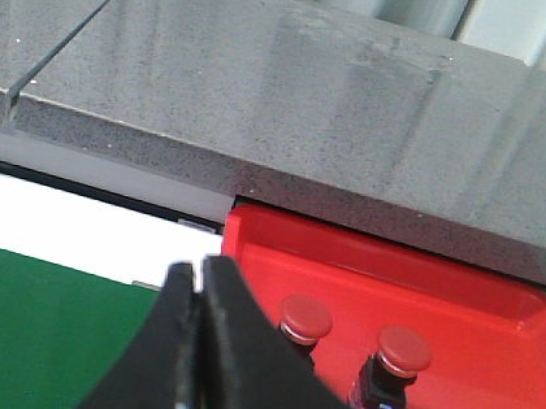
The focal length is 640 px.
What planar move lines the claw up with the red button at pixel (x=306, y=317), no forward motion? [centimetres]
6.9 cm to the right; 19.8 cm down

